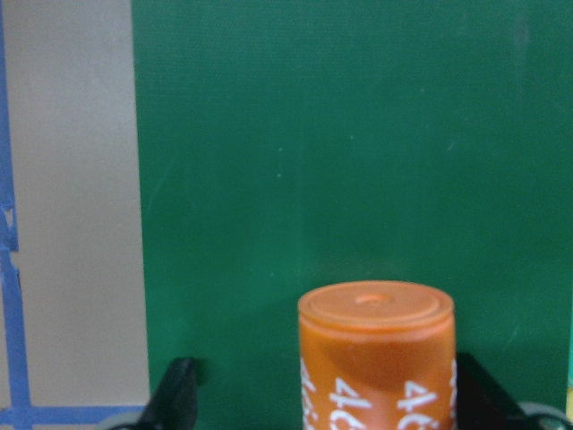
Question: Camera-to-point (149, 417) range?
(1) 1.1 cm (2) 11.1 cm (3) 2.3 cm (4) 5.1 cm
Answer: 2

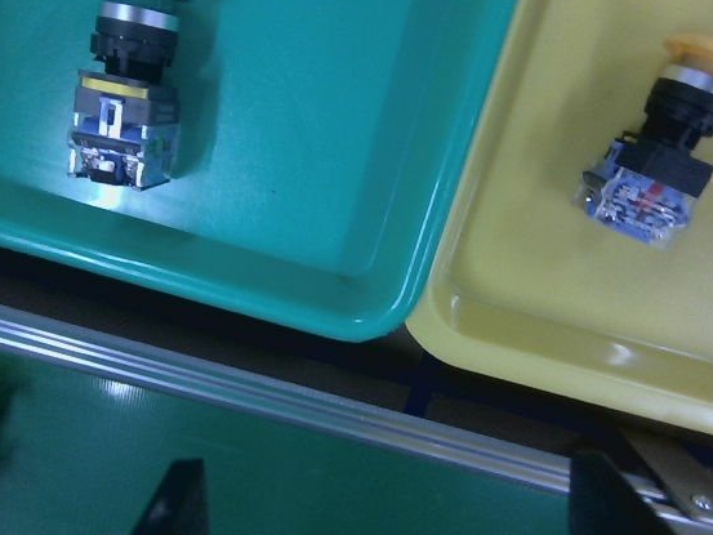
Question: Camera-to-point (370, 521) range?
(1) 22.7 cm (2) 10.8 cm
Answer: 1

